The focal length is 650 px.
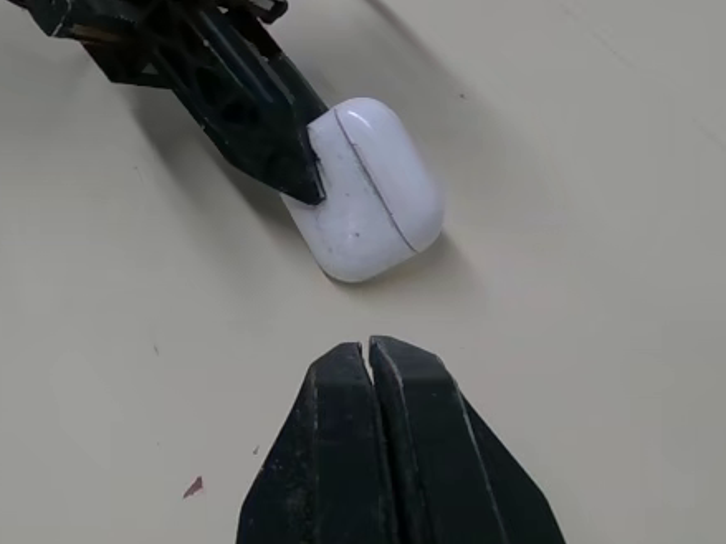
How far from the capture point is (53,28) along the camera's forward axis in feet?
0.593

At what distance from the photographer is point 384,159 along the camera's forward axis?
202mm

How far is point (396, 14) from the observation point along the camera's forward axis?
0.304 m

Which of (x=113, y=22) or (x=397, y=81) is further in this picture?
(x=397, y=81)

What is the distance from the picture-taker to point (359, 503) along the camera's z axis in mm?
62

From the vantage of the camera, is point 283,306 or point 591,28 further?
point 591,28

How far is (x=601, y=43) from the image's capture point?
302 mm

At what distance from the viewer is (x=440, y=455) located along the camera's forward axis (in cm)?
6.7

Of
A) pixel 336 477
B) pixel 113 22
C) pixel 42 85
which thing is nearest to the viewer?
pixel 336 477

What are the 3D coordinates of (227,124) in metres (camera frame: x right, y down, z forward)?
(-0.042, -0.045, 0.198)

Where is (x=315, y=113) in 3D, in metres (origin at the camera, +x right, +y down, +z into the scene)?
(-0.016, -0.051, 0.210)

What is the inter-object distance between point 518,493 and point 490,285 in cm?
15.2

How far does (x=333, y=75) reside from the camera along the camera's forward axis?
276mm

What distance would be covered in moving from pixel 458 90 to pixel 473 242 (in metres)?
0.083

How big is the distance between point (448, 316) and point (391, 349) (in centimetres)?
12.0

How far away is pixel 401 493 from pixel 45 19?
17.9cm

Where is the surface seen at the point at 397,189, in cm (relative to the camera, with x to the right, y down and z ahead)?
(1.0, -2.5, 20.2)

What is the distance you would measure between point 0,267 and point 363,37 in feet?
0.590

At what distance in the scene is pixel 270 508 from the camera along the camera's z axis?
0.064 metres

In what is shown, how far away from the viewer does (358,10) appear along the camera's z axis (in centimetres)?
30.3

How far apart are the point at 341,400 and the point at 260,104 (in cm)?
13.8

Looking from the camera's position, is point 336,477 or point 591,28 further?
point 591,28

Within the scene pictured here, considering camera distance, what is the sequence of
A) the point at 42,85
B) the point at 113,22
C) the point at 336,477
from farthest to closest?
the point at 42,85
the point at 113,22
the point at 336,477
